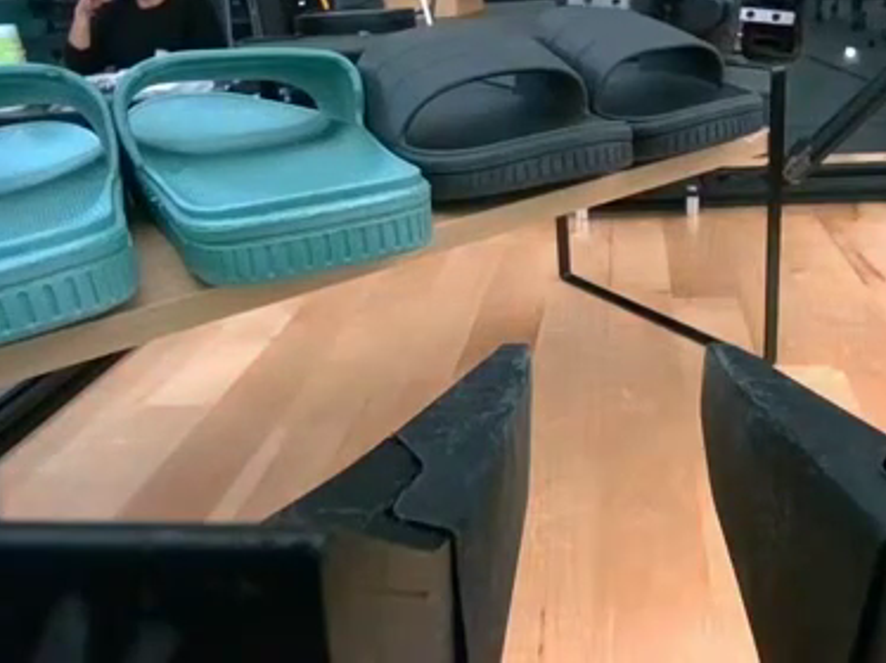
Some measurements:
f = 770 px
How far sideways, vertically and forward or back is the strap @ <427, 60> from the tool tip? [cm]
Left by 6.4 centimeters, then up by 1.8 centimeters, then forward by 23.7 centimeters.
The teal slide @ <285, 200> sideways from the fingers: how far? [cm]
Left by 9.1 centimeters.
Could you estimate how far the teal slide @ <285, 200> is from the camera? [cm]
23.1 centimeters.
